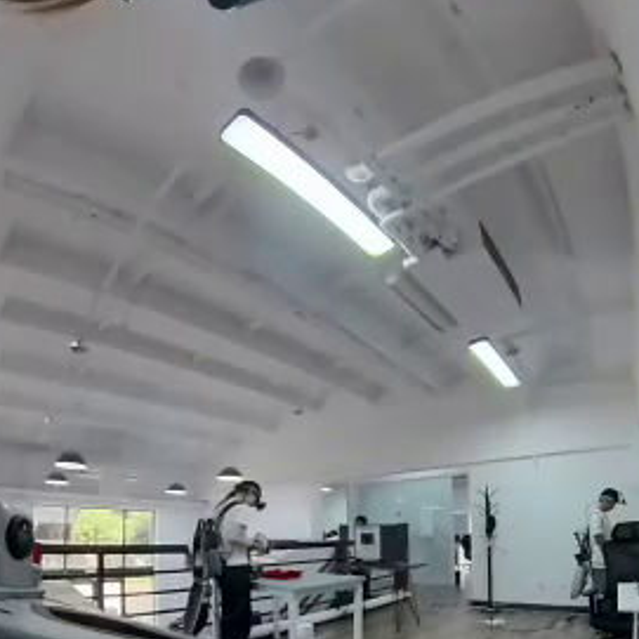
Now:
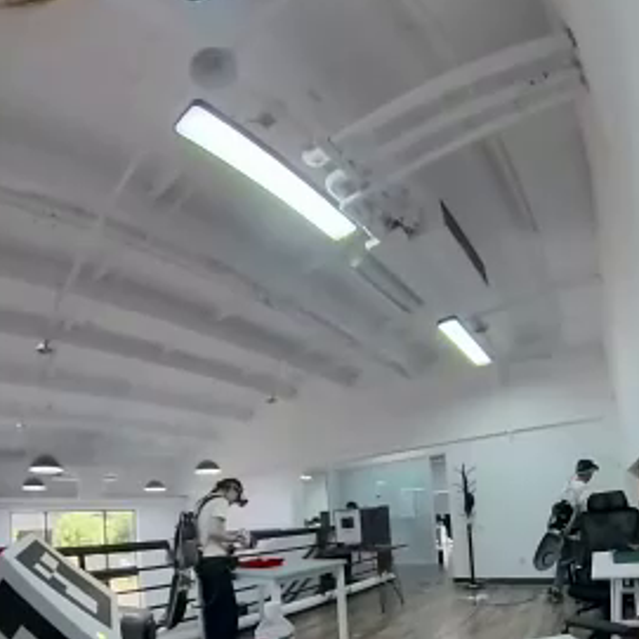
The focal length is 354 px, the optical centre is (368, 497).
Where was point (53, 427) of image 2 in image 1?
[80, 425]
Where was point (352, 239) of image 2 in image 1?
[389, 256]
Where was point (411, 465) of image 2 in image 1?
[432, 483]
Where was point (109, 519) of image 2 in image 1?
[129, 519]
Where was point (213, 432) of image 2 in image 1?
[238, 440]
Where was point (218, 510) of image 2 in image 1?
[239, 517]
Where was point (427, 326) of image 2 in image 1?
[458, 346]
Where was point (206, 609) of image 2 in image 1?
[225, 619]
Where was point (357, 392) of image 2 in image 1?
[383, 408]
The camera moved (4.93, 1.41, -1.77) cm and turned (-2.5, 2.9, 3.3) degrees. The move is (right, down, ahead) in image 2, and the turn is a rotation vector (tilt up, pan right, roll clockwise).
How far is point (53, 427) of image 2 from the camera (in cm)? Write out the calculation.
In image 1: (80, 425)
Lens distortion: too large to triangulate
Estimated depth ~ 479.5 cm
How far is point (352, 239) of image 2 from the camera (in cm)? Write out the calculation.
In image 1: (389, 256)
Lens distortion: too large to triangulate
Estimated depth ~ 210.9 cm
